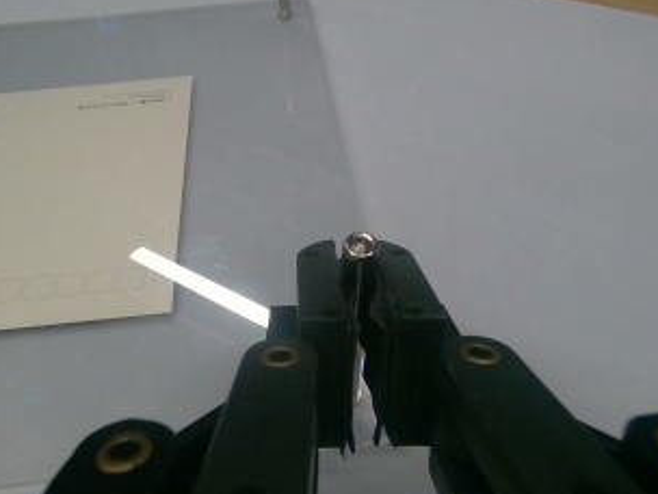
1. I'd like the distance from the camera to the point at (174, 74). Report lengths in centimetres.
The point at (174, 74) sits about 23.2cm away.
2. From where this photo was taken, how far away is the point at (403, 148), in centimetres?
19.9cm from the camera.
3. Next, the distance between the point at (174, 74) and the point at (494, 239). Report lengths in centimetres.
Roughly 17.1cm in a straight line.
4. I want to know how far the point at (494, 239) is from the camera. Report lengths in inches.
Estimated at 6.7in.
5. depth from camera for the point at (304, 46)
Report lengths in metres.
0.248m.
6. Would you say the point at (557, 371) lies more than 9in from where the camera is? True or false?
false
